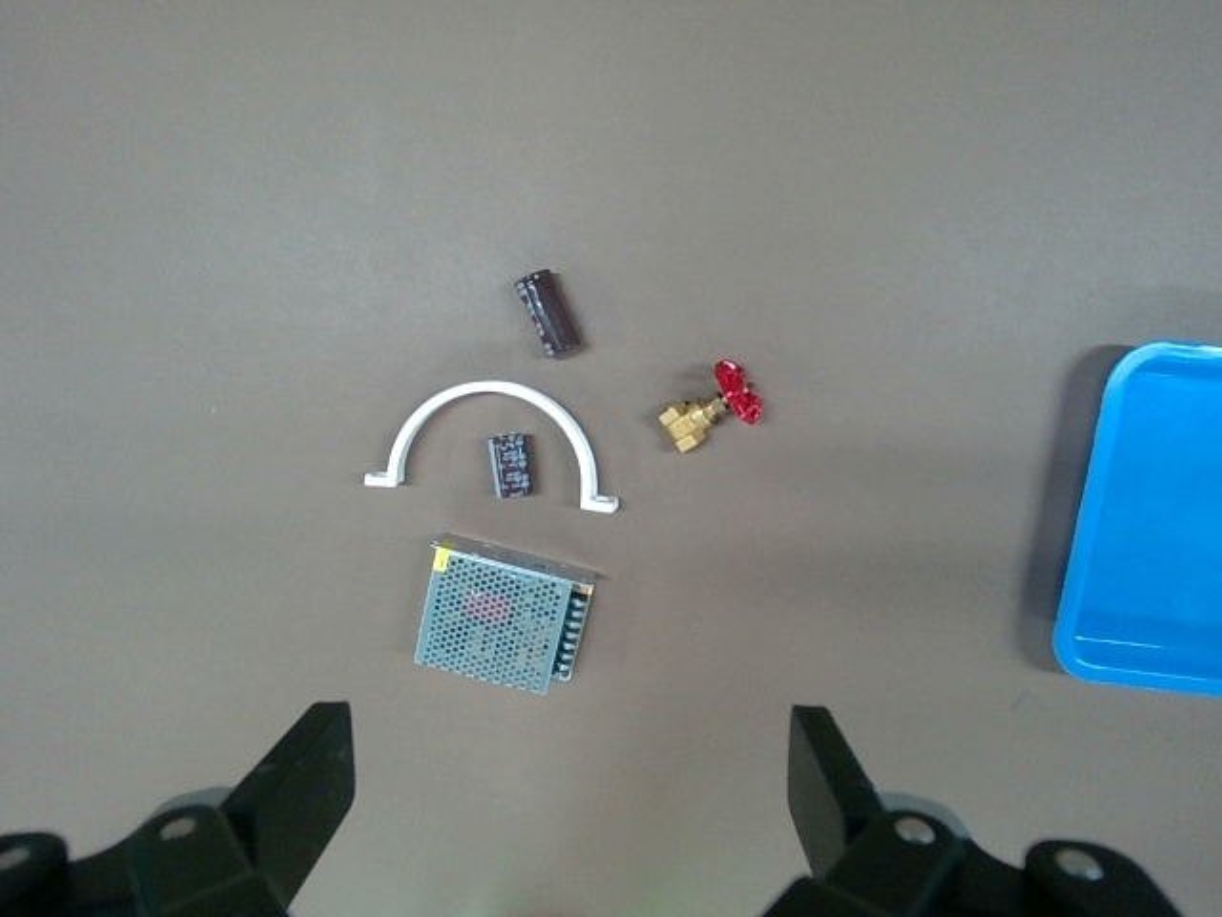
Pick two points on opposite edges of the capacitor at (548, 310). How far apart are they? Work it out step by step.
Actual size: about 6.6 cm
Endpoints: (531, 273), (569, 354)
Size in the image = sqrt((569 - 531)^2 + (354 - 273)^2) = 89 px
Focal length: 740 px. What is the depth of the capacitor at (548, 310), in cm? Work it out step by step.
Distance from the camera = focal length * actual size / size in the image = 740 * 6.6 / 89 = 54.9 cm
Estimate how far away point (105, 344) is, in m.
0.59
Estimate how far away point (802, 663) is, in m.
0.61
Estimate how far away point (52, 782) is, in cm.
66.0
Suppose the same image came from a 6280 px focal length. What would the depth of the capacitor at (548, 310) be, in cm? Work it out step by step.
Distance from the camera = focal length * actual size / size in the image = 6280 * 6.6 / 89 = 465.7 cm
